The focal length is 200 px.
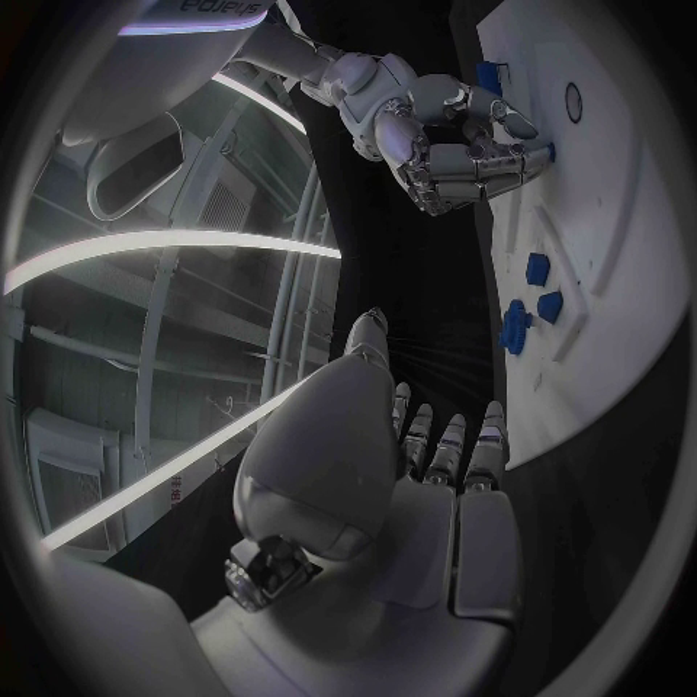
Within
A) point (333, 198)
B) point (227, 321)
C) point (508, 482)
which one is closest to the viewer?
point (508, 482)

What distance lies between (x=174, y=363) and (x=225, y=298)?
31.63 inches

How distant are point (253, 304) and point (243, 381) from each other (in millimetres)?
764

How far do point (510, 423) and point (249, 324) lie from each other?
2426 millimetres

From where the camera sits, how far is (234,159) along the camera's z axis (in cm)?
177.5

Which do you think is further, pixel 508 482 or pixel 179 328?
pixel 179 328

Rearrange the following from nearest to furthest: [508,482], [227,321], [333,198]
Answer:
[508,482]
[333,198]
[227,321]

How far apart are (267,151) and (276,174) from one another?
12.39 inches

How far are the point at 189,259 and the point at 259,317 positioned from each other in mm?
982

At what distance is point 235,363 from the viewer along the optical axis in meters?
2.096

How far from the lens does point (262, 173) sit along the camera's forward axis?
6.835ft

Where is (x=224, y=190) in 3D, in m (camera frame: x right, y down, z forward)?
(-1.491, -1.522, 1.754)

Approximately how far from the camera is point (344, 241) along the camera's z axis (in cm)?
162.7

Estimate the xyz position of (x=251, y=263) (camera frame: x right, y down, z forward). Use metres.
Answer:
(-1.201, -0.861, 2.131)

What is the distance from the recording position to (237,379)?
7.019 feet

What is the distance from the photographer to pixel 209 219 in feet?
5.466

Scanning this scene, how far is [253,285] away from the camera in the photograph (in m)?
2.183

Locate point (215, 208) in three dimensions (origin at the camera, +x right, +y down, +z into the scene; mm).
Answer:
(-1527, -1300, 1699)

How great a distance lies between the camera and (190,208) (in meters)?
1.470

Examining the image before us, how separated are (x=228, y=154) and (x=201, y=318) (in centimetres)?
168.7

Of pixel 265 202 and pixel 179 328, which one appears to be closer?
pixel 179 328

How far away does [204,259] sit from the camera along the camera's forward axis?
1.680m

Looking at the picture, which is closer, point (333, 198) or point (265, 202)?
point (333, 198)
